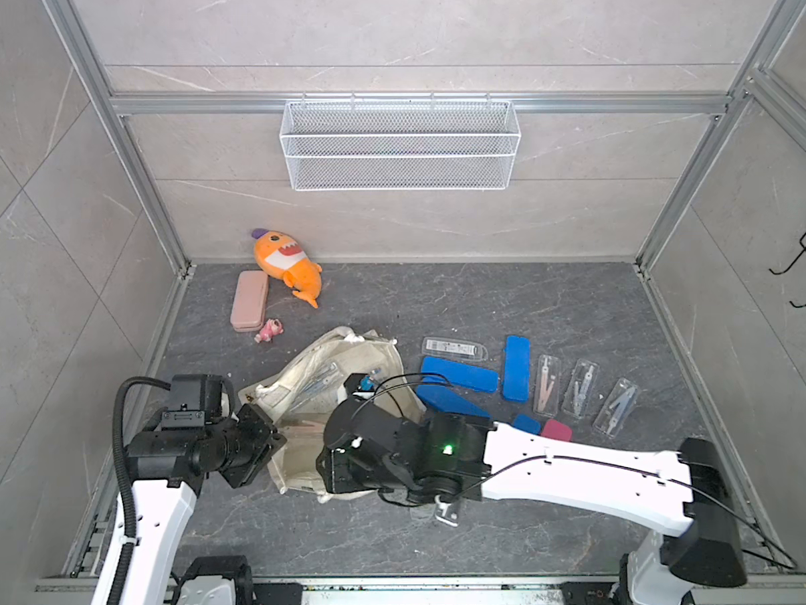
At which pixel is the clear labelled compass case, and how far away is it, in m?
(462, 349), 1.039 m
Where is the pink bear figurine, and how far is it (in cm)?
(271, 328), 107.3 cm
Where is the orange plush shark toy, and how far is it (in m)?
(279, 256), 1.126 m
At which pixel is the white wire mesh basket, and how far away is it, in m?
(394, 150), 0.901 m
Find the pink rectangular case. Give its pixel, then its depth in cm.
(249, 300), 112.6 cm
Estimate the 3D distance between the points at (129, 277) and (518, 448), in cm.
90.0
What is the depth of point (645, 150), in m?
1.038
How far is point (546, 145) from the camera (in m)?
1.024
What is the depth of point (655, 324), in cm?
113.2
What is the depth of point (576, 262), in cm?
123.7
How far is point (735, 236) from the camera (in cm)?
96.9
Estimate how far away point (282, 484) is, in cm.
70.5
